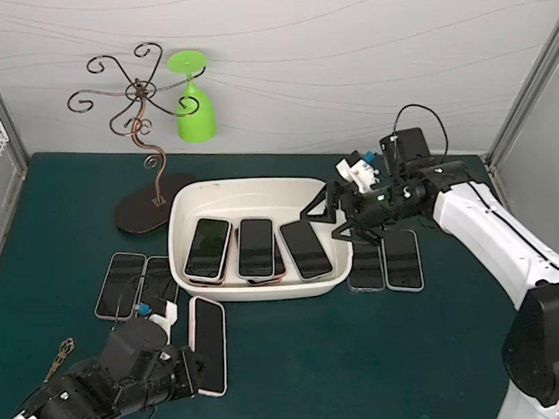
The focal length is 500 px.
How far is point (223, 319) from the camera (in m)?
0.846
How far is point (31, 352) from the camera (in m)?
0.916
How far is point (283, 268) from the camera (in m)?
1.010
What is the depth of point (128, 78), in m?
0.934
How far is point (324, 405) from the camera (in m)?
0.859
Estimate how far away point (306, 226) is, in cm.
109.2
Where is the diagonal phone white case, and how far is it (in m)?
(403, 267), 1.023 m
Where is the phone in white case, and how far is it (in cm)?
(360, 278), 101.2 cm
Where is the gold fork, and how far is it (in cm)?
(68, 346), 92.8 cm
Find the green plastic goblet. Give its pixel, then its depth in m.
(197, 119), 1.012 m
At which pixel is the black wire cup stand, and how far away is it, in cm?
(145, 89), 91.6 cm
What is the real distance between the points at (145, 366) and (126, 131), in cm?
40.4
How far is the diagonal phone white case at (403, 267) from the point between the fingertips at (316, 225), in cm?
26.7
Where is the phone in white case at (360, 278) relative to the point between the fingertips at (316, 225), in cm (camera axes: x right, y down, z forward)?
11.0, 11.3, 13.9
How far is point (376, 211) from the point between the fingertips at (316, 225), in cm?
13.2
